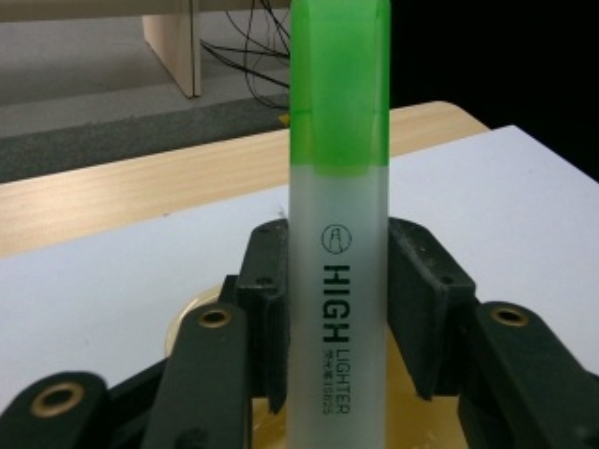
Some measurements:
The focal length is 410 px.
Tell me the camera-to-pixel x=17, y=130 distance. about 1422 millimetres
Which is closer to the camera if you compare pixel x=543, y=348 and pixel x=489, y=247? pixel x=543, y=348
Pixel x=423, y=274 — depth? about 76 millimetres
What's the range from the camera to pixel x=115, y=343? about 225 millimetres
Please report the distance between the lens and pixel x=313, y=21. about 83 millimetres
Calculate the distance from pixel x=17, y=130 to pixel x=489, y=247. about 1622 millimetres
